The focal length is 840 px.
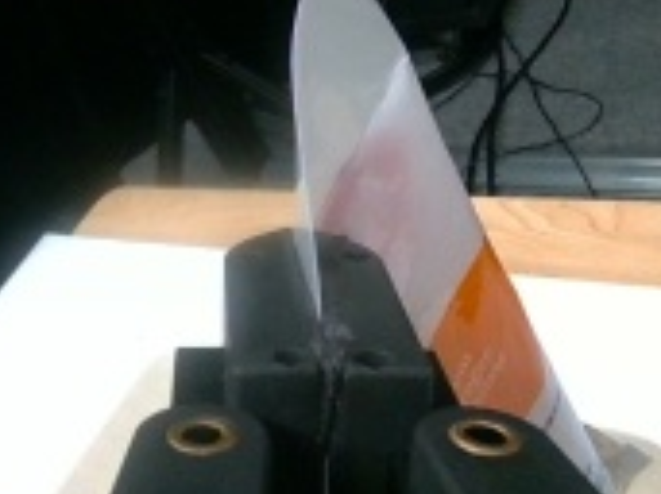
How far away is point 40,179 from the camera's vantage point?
1.398 meters

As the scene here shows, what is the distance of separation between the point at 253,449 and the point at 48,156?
1432mm

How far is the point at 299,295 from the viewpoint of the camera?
0.097 m

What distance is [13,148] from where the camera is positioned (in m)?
1.340

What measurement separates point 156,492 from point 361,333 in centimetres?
3.1

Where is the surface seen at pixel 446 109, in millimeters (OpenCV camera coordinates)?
(214, -262, 1659)

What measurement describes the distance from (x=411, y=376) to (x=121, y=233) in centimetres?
61.0

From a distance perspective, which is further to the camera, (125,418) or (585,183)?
(585,183)

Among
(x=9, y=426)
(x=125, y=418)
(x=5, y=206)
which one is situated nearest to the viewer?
(x=125, y=418)

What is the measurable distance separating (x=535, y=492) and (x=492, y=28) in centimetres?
175.8

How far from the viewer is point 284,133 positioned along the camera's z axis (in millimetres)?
1786

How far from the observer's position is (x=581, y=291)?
0.444 meters

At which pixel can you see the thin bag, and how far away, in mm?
(369,202), 127 mm

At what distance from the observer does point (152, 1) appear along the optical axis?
1.473 meters

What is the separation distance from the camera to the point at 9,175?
52.64 inches

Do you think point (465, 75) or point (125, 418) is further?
point (465, 75)

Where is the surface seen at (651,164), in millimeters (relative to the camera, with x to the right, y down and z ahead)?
(480, -126, 1360)

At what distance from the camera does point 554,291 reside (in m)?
0.450
